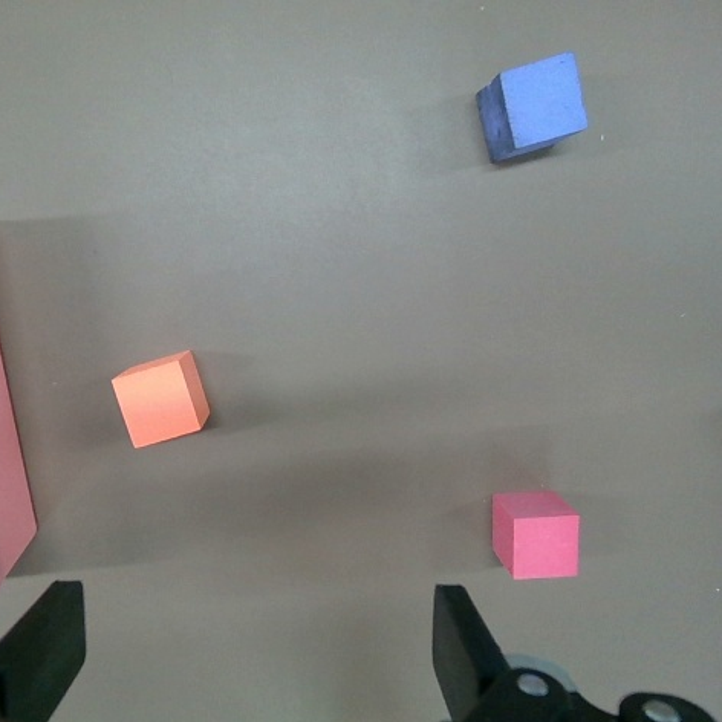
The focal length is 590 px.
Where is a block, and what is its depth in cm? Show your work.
Pixel: (530, 107)
Opposite edges: (520, 68), (544, 147)
Span in the image = √((544 − 520)² + (147 − 68)²) = 83 px
Physical span ≈ 6.2 cm
Depth = focal length × physical span / span in the image = 590 × 6.2 / 83 = 44.1 cm
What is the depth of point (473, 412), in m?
0.562
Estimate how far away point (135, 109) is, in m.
0.510
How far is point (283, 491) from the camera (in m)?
0.574
